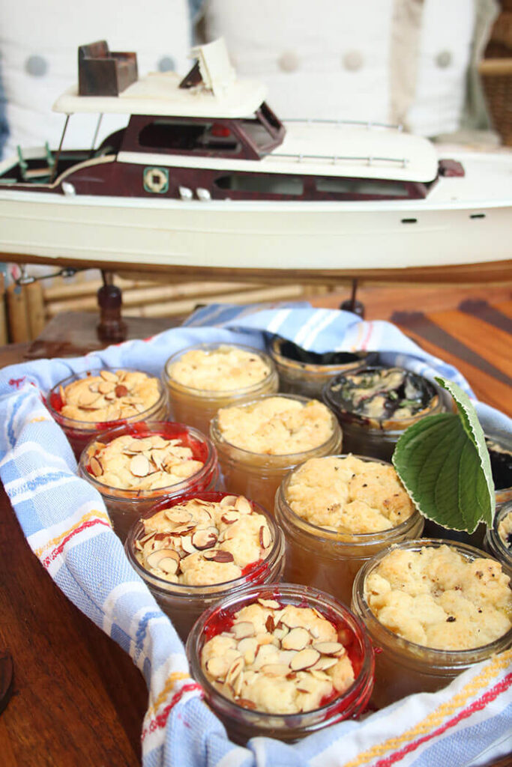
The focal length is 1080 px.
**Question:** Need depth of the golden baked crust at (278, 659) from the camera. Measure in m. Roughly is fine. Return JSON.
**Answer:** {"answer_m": 0.49}

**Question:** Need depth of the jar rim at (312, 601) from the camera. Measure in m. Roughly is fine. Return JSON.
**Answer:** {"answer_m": 0.52}

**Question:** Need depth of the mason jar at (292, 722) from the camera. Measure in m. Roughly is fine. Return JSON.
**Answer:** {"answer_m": 0.46}

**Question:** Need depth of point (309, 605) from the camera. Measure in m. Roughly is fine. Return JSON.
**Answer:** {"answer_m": 0.52}

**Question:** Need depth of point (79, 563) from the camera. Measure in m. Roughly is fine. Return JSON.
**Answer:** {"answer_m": 0.55}

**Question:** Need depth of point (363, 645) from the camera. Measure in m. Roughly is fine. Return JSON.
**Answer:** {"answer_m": 0.50}

